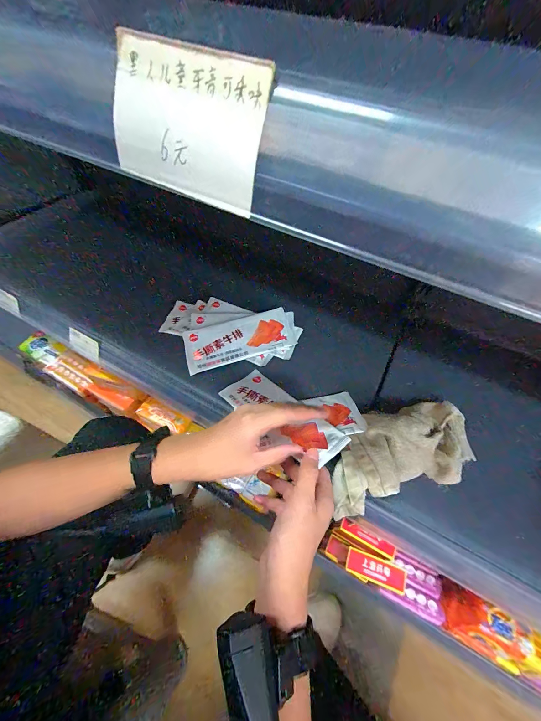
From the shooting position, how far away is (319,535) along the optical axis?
0.27 m

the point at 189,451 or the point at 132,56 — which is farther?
the point at 189,451

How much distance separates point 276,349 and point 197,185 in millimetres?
338

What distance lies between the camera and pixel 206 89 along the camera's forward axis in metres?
0.10

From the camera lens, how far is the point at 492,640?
0.45 metres

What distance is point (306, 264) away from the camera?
45.6 centimetres

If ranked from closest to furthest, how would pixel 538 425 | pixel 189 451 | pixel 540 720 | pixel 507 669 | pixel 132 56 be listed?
pixel 132 56 → pixel 189 451 → pixel 538 425 → pixel 507 669 → pixel 540 720

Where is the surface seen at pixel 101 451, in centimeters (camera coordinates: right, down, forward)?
(-19.5, 10.6, 32.2)

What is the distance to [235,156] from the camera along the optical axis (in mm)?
111

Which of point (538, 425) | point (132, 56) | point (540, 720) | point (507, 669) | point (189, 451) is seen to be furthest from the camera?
point (540, 720)

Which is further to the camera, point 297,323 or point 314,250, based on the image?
point 297,323

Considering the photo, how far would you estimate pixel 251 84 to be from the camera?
0.320 feet

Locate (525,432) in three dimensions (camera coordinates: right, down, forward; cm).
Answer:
(38.8, 11.0, 42.4)

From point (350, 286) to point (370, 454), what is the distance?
0.892ft

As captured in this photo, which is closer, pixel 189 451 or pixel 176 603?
pixel 189 451

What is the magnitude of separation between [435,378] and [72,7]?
1.790 ft

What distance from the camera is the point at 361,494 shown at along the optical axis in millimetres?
334

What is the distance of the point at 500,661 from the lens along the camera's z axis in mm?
468

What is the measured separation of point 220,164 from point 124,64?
5.7 cm

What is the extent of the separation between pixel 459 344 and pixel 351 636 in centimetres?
63.9

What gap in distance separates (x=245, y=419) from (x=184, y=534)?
0.62 m

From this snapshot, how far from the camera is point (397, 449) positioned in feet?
1.13

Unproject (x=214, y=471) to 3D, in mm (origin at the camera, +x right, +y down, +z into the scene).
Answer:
(-58, 115, 289)
